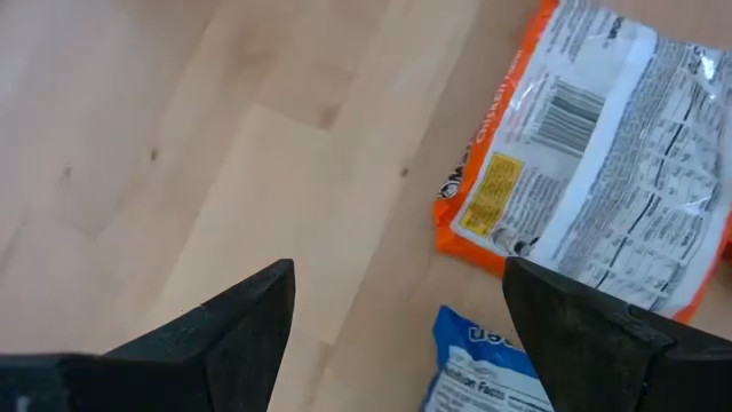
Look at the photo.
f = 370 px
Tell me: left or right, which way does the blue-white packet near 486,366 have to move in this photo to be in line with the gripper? Left
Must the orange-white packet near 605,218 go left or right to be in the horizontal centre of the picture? Left
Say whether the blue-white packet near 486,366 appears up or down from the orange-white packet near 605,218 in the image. Down
